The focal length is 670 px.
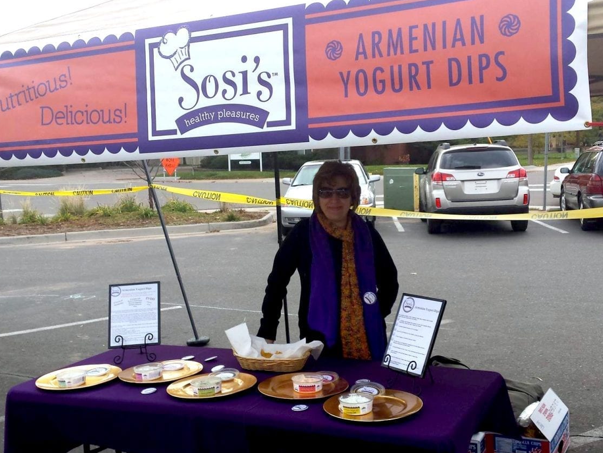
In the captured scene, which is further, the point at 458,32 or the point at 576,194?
the point at 576,194

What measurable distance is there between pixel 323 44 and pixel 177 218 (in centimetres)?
1361

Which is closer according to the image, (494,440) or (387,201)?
(494,440)

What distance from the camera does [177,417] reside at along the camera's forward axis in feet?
8.87

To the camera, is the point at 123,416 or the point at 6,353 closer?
the point at 123,416

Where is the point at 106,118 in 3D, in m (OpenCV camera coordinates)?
(-1.04, -0.57, 3.57)

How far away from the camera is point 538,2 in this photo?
268 centimetres

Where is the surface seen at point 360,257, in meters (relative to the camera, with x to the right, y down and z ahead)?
(0.30, 0.16, 3.34)

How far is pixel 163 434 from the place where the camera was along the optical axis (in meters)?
2.75

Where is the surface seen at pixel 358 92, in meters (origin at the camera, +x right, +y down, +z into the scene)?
(0.26, -0.61, 3.03)

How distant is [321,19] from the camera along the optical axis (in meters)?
3.10

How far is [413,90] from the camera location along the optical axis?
9.64 feet

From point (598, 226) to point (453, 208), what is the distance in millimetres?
3175

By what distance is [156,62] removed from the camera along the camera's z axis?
3441mm

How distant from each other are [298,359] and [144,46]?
5.81 feet

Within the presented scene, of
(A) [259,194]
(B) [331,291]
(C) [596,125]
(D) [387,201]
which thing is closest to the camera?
(C) [596,125]

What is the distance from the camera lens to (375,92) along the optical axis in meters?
3.01

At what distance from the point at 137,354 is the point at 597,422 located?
2939 millimetres

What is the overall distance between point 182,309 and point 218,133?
4.93m

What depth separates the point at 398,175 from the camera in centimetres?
1571

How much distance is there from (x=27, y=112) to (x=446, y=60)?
2347mm

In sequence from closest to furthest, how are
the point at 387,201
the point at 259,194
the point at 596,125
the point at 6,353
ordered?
the point at 596,125, the point at 6,353, the point at 387,201, the point at 259,194

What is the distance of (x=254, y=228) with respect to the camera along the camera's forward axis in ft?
49.6
